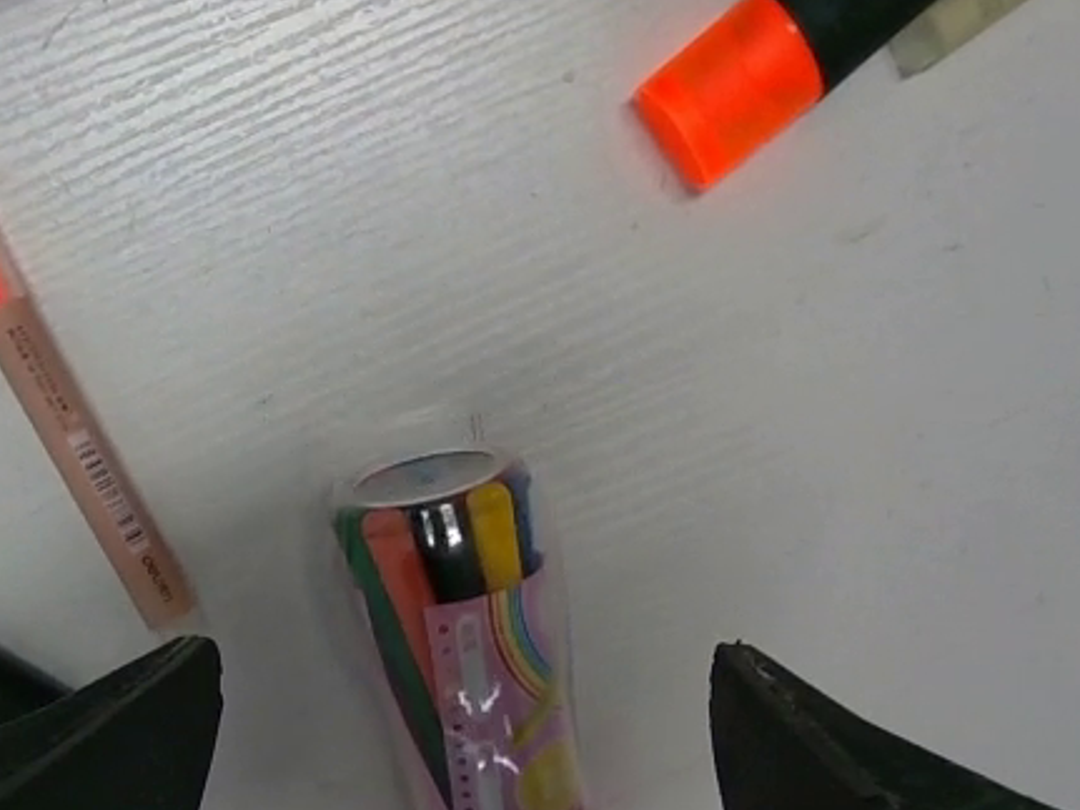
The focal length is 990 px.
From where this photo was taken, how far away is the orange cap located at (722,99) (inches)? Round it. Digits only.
8
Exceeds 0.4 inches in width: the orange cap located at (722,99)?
Yep.
